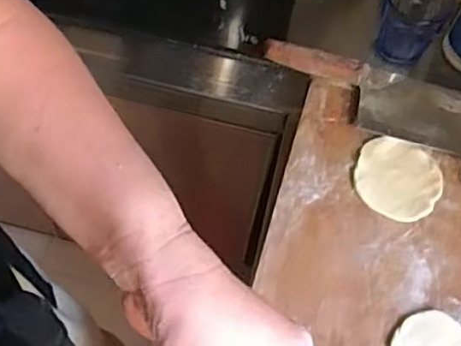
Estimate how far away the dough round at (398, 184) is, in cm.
61.0
